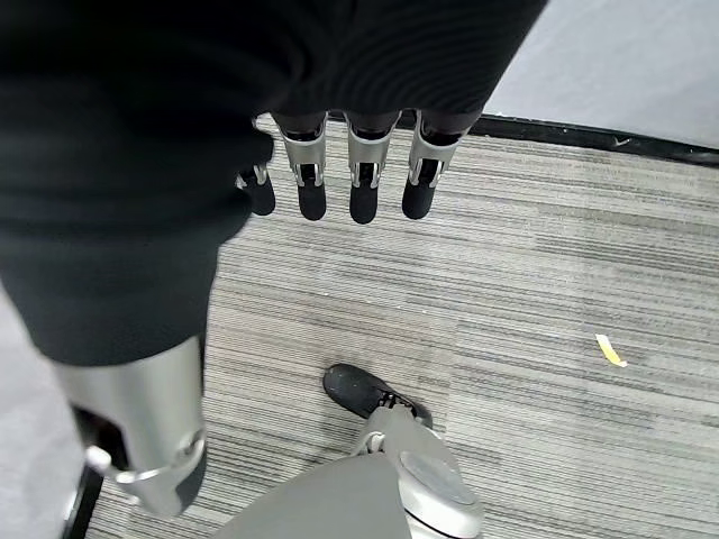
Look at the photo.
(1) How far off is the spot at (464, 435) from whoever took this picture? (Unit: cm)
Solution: Close to 56.2 centimetres.
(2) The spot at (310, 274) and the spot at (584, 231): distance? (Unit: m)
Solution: About 0.500 metres, straight-line.
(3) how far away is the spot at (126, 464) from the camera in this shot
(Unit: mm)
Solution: 66 millimetres, roughly.
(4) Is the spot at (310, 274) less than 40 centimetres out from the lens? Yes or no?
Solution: no
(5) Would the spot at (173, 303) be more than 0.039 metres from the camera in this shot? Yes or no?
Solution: yes
